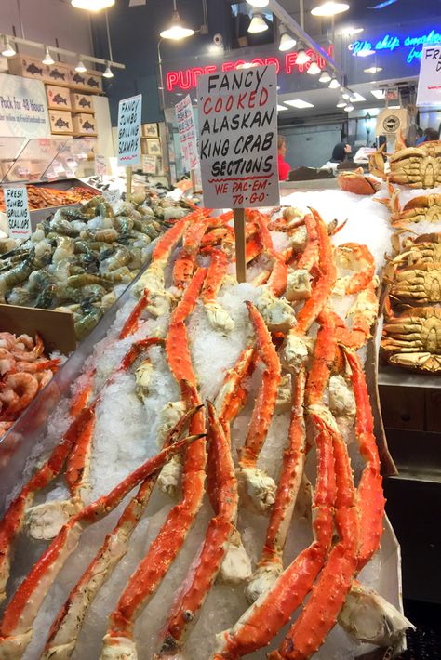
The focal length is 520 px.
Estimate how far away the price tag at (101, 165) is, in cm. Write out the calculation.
Edges: (100, 155), (101, 176)
Actual size ≈ 27.9 cm
Apparent size = √((101 − 100)² + (176 − 155)²) = 21 px
Distance from the camera = focal length × actual size / apparent size = 520 × 27.9 / 21 = 690.9 cm
